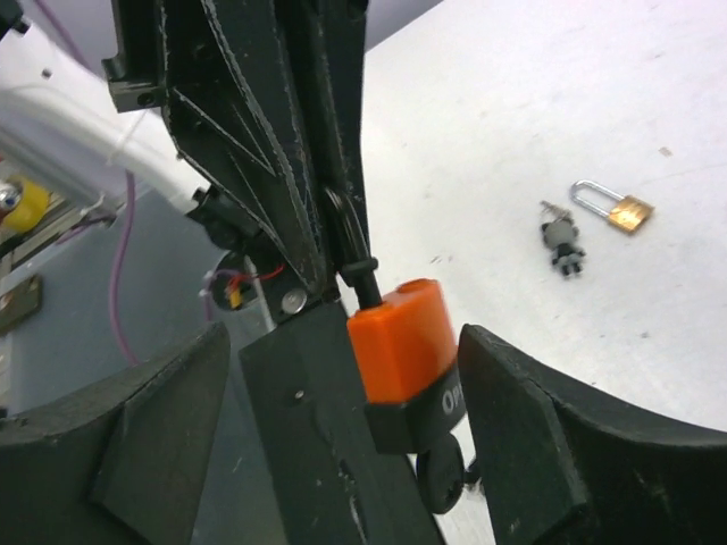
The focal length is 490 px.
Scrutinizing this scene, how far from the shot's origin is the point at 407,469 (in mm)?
429

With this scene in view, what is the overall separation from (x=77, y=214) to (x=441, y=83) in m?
0.62

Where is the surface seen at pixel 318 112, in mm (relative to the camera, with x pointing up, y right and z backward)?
(45, -13, -139)

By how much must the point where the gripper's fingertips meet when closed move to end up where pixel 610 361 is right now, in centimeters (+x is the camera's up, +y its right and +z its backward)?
(-5.5, 20.8, -25.7)

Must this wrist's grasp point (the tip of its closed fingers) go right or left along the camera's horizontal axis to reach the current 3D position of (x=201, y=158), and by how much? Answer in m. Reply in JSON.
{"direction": "left", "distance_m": 0.049}

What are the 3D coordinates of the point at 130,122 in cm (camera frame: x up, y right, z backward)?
(13.4, -20.9, -43.3)

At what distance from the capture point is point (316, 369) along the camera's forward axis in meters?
0.51

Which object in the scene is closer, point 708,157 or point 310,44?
point 310,44

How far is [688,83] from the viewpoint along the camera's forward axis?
48.9 centimetres

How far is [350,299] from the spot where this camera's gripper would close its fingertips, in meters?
0.38

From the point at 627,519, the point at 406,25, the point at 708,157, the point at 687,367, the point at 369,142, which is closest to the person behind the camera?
the point at 627,519

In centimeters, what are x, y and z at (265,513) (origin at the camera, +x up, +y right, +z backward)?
(-22.8, -9.3, -46.1)

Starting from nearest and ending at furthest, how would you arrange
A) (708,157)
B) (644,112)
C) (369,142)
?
(708,157)
(644,112)
(369,142)

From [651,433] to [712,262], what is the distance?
1.388 feet

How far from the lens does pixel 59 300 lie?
2.430 feet

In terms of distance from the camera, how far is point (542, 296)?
452mm

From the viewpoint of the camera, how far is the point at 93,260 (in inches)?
29.60

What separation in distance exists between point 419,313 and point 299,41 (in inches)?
3.27

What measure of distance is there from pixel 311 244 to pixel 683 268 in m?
0.39

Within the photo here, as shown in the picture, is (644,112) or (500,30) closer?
(644,112)

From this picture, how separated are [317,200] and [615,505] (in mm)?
105

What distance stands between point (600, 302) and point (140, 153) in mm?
428

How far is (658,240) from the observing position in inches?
17.09

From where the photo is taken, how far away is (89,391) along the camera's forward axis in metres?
0.09

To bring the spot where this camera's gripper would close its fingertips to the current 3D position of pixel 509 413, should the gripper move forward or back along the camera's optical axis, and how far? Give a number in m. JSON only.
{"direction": "back", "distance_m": 0.048}

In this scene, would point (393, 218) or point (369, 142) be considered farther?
point (369, 142)

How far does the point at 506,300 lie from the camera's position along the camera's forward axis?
18.28 inches
